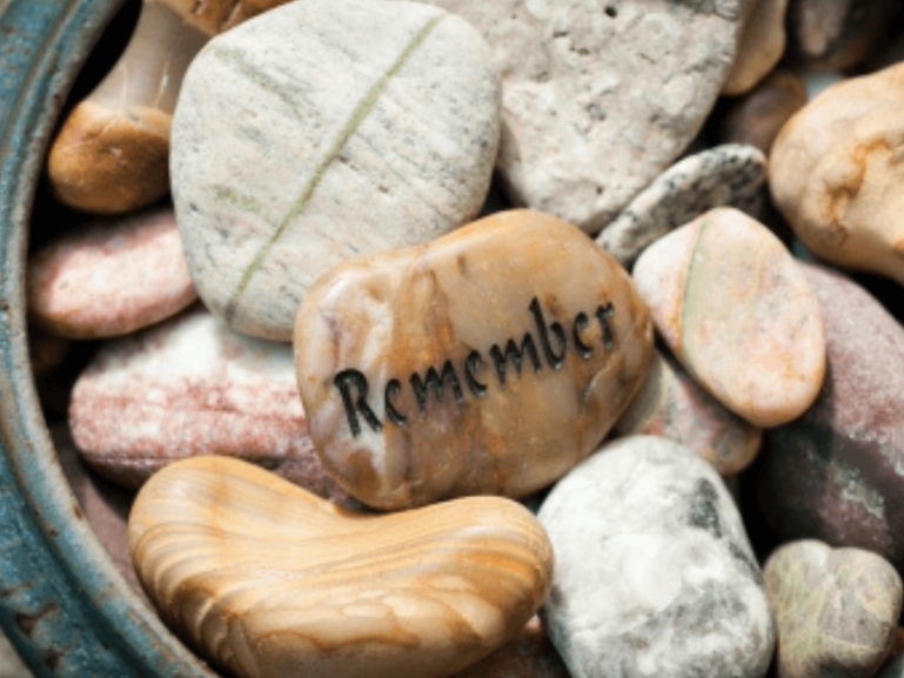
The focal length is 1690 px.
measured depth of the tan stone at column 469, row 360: 28.8 cm
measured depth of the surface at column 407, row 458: 28.6 cm
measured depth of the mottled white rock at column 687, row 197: 30.8 cm
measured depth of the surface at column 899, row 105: 31.1 cm
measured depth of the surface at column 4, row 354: 28.1 cm
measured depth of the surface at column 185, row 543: 27.5 cm
